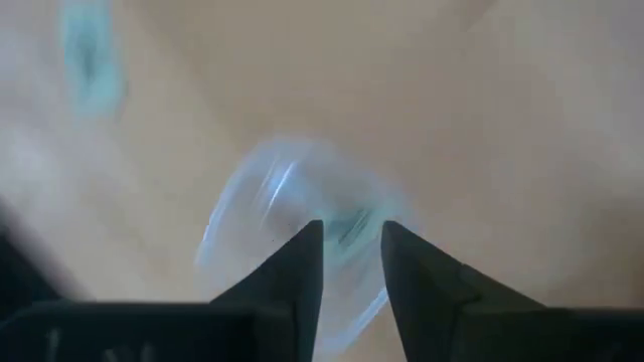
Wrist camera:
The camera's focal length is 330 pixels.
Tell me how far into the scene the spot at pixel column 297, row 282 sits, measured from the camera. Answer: about 6.3cm
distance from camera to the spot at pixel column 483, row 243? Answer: about 17.9cm
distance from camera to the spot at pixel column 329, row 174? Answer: about 18.8cm
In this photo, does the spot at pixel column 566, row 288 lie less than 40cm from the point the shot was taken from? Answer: yes
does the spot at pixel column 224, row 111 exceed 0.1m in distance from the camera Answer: yes
